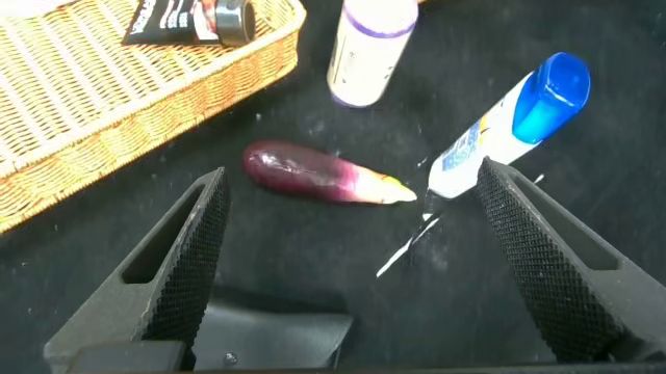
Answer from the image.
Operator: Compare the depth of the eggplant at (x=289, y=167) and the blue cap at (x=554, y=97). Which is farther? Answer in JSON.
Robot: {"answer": "eggplant"}
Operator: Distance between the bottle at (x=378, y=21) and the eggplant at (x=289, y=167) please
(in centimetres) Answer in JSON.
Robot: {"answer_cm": 14.3}
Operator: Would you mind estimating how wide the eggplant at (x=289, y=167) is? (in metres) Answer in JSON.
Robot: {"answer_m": 0.039}
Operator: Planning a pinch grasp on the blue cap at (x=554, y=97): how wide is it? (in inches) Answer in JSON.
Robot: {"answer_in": 1.5}
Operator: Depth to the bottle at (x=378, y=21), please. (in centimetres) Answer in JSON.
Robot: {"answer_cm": 27.5}
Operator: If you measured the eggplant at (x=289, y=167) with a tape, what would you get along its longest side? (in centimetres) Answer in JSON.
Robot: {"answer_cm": 17.2}
